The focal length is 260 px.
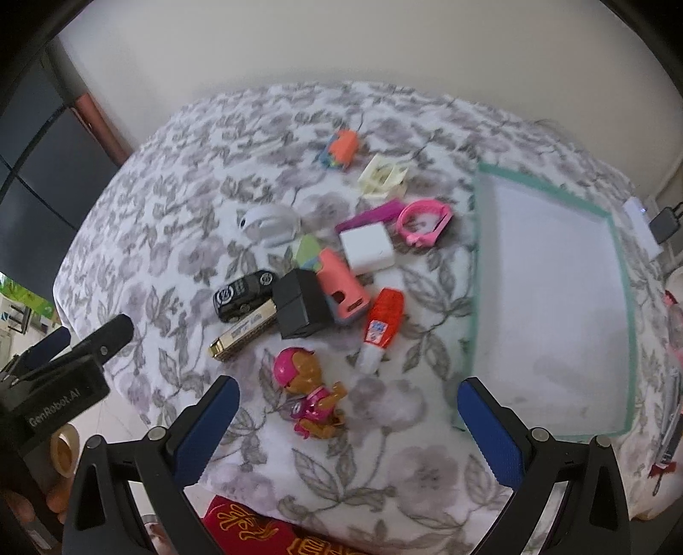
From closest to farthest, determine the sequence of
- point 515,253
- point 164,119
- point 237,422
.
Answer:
point 237,422
point 515,253
point 164,119

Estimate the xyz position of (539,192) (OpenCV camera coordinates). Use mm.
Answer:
(254, -143, 254)

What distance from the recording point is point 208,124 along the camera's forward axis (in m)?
0.439

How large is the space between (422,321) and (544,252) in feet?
0.579

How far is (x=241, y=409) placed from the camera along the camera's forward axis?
0.216m

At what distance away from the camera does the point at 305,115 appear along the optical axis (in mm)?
382

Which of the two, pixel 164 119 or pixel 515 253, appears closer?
pixel 515 253

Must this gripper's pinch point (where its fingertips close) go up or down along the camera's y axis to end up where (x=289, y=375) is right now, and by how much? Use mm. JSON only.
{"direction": "down", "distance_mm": 21}

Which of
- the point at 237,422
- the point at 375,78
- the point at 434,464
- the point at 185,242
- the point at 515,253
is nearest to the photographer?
the point at 434,464

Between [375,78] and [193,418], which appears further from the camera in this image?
[375,78]

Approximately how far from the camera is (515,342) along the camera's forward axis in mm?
210

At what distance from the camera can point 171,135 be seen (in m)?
0.464

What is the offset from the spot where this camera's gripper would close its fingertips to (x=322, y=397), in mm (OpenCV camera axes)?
(-20, 39, 67)

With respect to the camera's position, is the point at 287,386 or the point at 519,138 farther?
the point at 519,138

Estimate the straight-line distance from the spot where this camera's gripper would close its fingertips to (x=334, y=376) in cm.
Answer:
10.0

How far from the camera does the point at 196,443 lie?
0.223 feet

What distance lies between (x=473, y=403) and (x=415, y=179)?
28.0cm

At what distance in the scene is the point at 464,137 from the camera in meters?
0.316

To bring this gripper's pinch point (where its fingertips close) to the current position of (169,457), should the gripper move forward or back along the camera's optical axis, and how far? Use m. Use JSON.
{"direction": "back", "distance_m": 0.073}

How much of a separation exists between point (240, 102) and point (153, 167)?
0.837 ft

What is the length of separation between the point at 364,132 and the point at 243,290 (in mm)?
294

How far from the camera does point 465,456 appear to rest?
0.183 meters

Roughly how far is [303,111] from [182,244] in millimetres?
322

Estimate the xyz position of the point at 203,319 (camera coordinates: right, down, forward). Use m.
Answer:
(-0.156, 0.021, 0.258)

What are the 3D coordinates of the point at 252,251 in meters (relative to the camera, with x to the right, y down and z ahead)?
(-0.107, -0.057, 0.282)

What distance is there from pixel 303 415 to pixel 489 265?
0.226 meters

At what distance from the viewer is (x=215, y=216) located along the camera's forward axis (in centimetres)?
31.2
